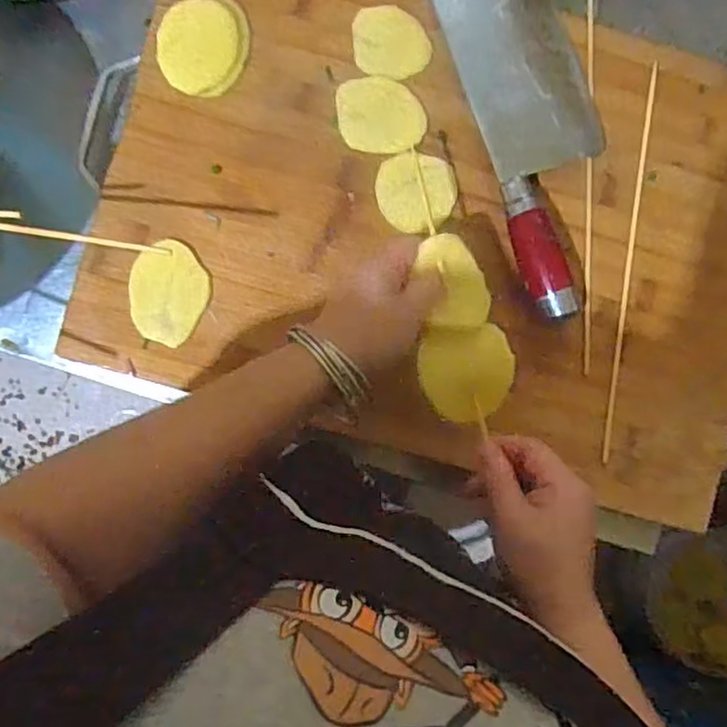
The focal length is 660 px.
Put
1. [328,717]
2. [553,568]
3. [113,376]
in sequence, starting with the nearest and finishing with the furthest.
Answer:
[328,717], [553,568], [113,376]

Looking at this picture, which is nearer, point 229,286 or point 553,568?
point 553,568

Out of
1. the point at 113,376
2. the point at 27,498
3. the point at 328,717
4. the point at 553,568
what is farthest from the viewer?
the point at 113,376

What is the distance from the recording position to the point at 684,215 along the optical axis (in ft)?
1.72

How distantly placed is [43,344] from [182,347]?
0.423 ft

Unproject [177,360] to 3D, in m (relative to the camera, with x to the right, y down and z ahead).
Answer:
(-0.139, -0.002, 0.491)

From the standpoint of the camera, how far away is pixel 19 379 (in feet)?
4.49

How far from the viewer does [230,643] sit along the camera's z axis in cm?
19.4

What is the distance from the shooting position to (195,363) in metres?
0.49

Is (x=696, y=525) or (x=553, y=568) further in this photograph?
(x=696, y=525)

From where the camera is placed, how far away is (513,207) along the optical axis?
1.610 ft

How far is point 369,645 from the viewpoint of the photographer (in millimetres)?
208

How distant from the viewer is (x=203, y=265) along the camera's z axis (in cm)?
49.5

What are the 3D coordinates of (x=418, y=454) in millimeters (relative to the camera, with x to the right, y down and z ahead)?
(34, 56, 403)

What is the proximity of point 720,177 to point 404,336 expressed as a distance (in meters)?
0.30

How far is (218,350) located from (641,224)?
0.34m

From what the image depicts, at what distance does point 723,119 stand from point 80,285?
512mm

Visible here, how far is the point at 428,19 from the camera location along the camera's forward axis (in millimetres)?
515

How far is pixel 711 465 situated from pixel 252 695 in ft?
1.46

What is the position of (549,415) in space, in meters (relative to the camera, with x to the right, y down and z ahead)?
(0.143, 0.041, 0.510)

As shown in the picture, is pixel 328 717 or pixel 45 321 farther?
pixel 45 321

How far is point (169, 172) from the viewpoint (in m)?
0.50

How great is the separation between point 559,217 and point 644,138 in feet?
0.31
